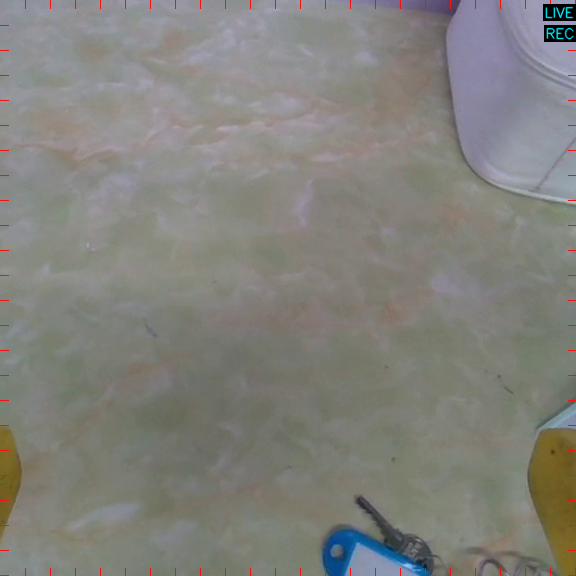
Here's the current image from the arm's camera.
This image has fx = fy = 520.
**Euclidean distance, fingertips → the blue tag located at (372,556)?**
164mm

